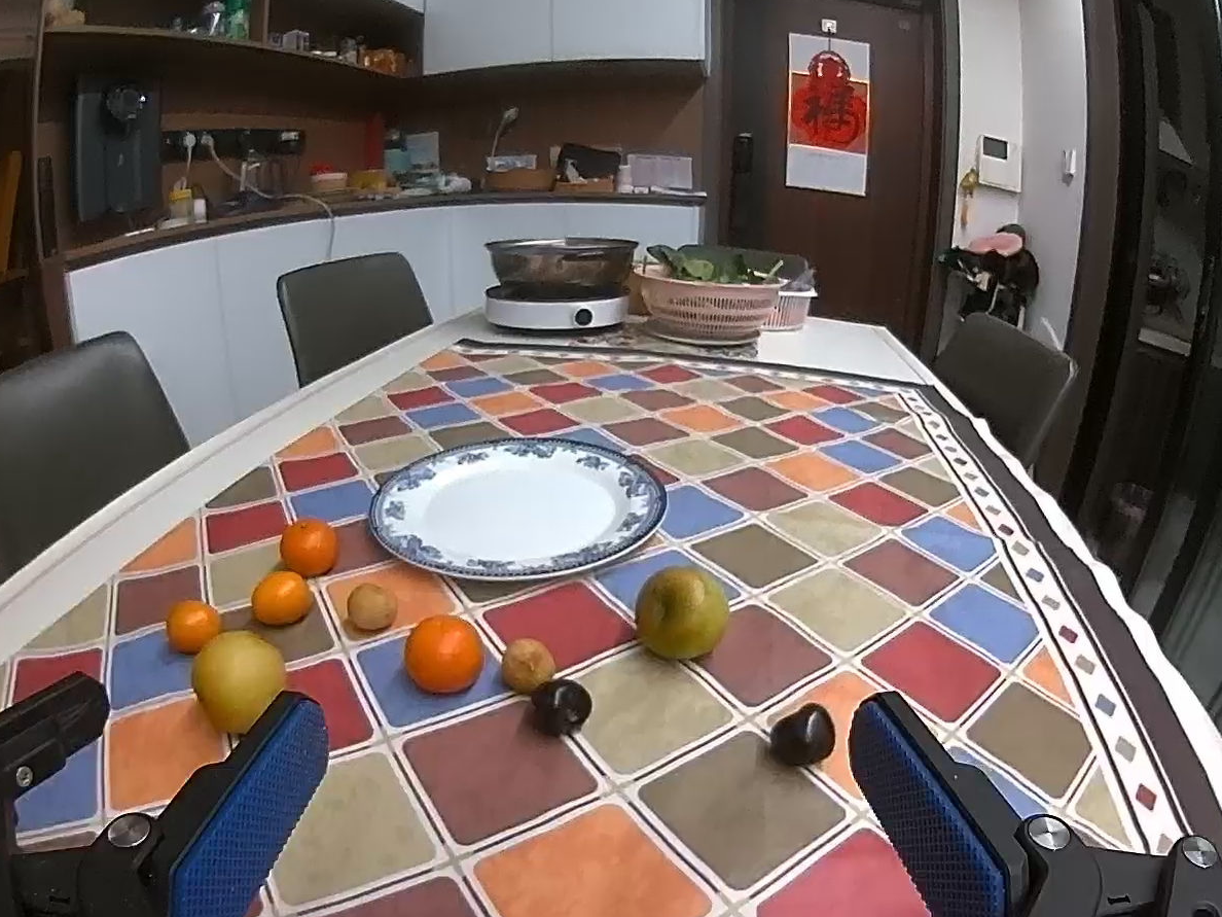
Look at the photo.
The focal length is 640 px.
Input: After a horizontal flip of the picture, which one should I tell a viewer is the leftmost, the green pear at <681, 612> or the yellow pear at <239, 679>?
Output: the green pear
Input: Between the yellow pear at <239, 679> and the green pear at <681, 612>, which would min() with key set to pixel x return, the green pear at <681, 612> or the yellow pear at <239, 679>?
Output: the yellow pear
